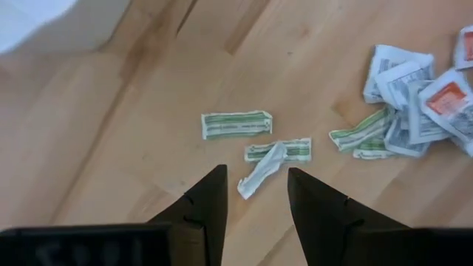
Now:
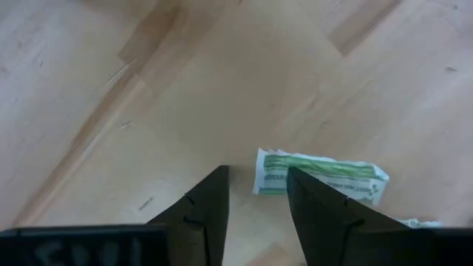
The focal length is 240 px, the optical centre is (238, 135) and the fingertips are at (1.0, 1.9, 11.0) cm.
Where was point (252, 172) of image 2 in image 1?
[199, 128]
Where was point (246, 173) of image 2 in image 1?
[197, 129]
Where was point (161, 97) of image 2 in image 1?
[144, 94]
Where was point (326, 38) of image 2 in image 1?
[222, 48]
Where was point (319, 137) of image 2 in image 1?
[231, 100]
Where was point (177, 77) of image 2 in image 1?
[150, 82]
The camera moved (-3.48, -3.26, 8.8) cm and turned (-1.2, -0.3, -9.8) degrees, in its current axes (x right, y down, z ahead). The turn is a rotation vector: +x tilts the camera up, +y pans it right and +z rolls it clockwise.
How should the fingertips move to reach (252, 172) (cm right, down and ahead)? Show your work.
In image 1: (199, 128)
Lens distortion: small
With the camera's turn undone = (199, 128) rotated by (1.2, 0.3, 9.8) degrees = (202, 117)
Disparity in y = 117 - 172 = -55 px
Pixels from centre = 117 - 135 = -18 px
Depth = (focal length × move down - pixels from centre × move ahead) / disparity = (240 × (-3.26) - (-18) × 8.8) / (-55) = (-782.4 - (-158.4)) / (-55) = -624 / (-55) = 11.3 cm
Right of the camera = (x - centre x) × depth / focal length = (252 - 238) × 11.3 / 240 = 0.7 cm
Down from the camera = (y - centre y) × depth / focal length = (172 - 135) × 11.3 / 240 = 1.7 cm
Offset = (right, down, depth) - fingertips = (0.7, 1.7, 11.3) - (1.0, 1.9, 11.0) = (-0.3, -0.2, 0.3) cm
Between the fingers? yes
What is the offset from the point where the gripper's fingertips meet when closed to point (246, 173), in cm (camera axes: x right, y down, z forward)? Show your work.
In image 1: (197, 129)
Lens distortion: small
With the camera's turn undone = (197, 129) rotated by (1.2, 0.3, 9.8) degrees = (200, 117)
Disparity in y = 117 - 173 = -56 px
Pixels from centre = 117 - 135 = -18 px
Depth = (focal length × move down - pixels from centre × move ahead) / disparity = (240 × (-3.26) - (-18) × 8.8) / (-56) = (-782.4 - (-158.4)) / (-56) = -624 / (-56) = 11.1 cm
Right of the camera = (x - centre x) × depth / focal length = (246 - 238) × 11.1 / 240 = 0.4 cm
Down from the camera = (y - centre y) × depth / focal length = (173 - 135) × 11.1 / 240 = 1.8 cm
Offset = (right, down, depth) - fingertips = (0.4, 1.8, 11.1) - (1.0, 1.9, 11.0) = (-0.6, -0.1, 0.1) cm
Between the fingers? yes
